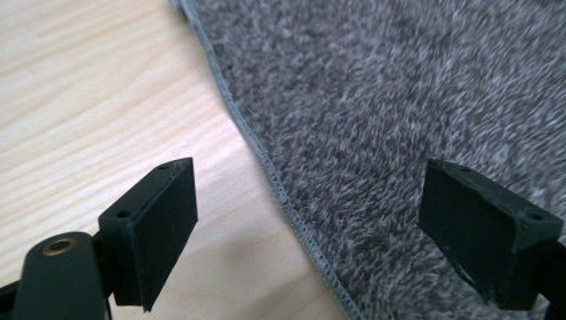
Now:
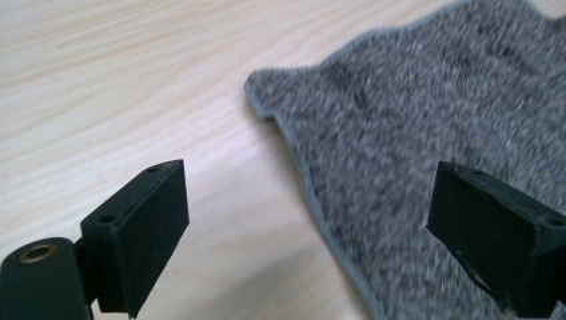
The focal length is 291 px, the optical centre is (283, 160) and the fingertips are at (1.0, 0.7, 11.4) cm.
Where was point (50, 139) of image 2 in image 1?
[26, 136]
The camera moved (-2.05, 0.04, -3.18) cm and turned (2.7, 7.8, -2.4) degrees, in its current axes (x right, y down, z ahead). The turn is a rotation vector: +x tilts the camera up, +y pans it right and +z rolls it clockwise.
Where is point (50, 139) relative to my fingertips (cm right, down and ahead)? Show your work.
In image 1: (26, 136)
Lens distortion: small
With the camera's turn undone = (26, 136) rotated by (-2.7, -7.8, 2.4) degrees = (-52, 134)
Shift in x = -52 - 50 = -102 px
Pixels from centre = -52 - 283 = -335 px
Depth = (focal length * move right - pixels from centre * move ahead) / shift = (291 * (-2.05) - (-335) * (-3.18)) / (-102) = (-596.55 - 1065.3) / (-102) = -1661.85 / (-102) = 16.3 cm
Right of the camera ≈ -13.2 cm
Down from the camera ≈ -1.2 cm
Offset = (right, down, depth) - fingertips = (-13.2, -1.2, 16.3) - (1.0, 0.7, 11.4) = (-14.2, -1.9, 4.9) cm
Between the fingers? no
